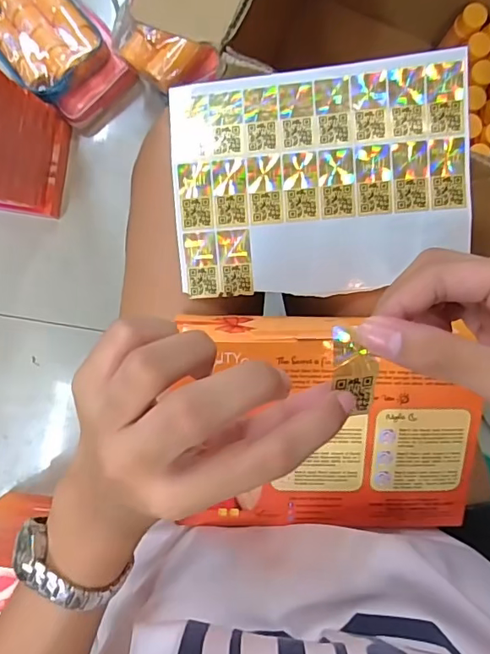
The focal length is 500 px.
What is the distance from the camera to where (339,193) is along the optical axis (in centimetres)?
29.0

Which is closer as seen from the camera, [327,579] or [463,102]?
[327,579]

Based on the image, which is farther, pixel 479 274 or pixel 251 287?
pixel 251 287

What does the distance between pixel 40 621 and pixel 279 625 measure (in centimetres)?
11.6

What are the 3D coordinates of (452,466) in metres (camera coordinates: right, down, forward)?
(0.120, 0.081, 0.288)

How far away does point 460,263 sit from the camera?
193 mm

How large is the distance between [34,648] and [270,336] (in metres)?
0.19

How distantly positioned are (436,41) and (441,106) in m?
0.52

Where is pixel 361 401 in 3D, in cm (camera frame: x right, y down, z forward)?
(4.7, 3.0, 20.0)

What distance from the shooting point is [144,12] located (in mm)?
391

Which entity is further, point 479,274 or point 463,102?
point 463,102

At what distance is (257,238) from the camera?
0.30 m

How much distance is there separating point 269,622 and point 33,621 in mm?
115

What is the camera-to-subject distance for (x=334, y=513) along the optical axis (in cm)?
29.4

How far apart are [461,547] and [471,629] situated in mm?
47

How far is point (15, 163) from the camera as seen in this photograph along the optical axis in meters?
0.59

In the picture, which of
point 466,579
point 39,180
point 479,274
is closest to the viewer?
point 479,274

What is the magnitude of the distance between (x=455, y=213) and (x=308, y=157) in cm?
9.0

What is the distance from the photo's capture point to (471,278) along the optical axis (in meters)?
0.19

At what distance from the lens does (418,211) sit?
28.7 cm

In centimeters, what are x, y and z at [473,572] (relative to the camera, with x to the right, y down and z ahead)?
(12.8, 13.7, 27.9)

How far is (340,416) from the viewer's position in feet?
0.59

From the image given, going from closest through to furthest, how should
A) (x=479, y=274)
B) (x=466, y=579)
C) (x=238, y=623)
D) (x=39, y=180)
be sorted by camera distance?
(x=479, y=274) < (x=238, y=623) < (x=466, y=579) < (x=39, y=180)
